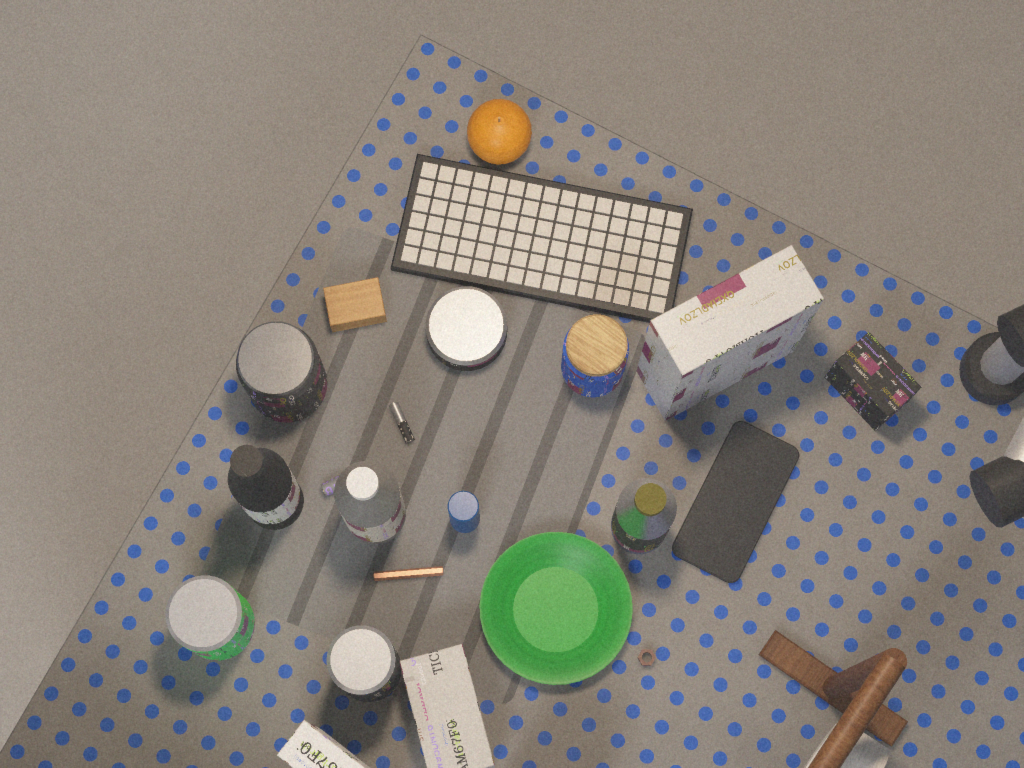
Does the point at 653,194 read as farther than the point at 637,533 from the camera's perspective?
Yes

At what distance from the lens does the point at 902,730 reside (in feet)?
6.54

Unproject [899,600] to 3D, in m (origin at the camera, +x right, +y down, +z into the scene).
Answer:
(0.397, 0.222, 2.032)

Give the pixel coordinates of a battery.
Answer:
(401, 422)

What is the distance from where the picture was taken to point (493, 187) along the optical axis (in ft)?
6.93

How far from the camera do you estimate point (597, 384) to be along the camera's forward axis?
6.604ft

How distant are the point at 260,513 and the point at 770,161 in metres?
1.44

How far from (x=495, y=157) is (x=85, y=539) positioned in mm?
1195

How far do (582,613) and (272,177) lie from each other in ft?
4.29

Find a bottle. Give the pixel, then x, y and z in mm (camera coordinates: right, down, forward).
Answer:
[370,502], at (-135, 113, 1888)

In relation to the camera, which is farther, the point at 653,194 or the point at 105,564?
the point at 105,564

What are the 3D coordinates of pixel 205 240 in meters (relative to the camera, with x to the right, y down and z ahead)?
(-0.478, -0.224, 3.097)

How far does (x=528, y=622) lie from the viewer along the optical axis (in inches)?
79.63

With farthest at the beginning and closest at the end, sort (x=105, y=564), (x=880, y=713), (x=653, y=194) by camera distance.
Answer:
1. (x=105, y=564)
2. (x=653, y=194)
3. (x=880, y=713)

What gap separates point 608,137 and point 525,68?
1049 millimetres

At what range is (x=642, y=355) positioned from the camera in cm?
200.6

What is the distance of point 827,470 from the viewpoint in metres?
2.06

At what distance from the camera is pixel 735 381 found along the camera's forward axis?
81.55 inches

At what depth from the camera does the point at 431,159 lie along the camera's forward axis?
2.12 meters
